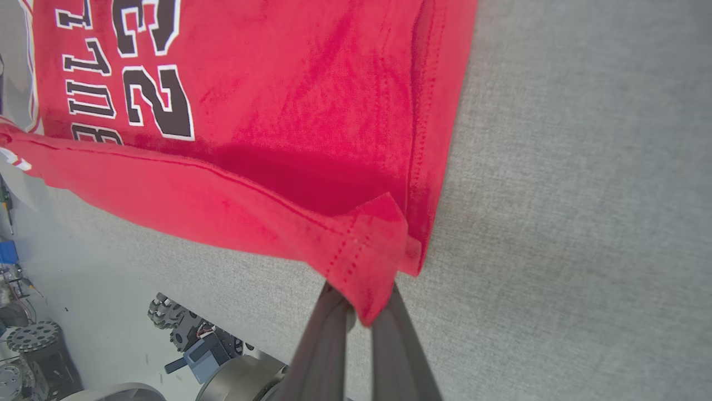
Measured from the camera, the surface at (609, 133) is 0.102 m away.
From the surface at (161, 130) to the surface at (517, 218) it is 0.202 m.
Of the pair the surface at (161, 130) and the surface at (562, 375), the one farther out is the surface at (161, 130).
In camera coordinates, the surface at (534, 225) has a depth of 0.117 m.
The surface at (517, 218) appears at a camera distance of 0.119 m.
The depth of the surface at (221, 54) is 0.133 m.
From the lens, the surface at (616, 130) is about 0.102 m away.
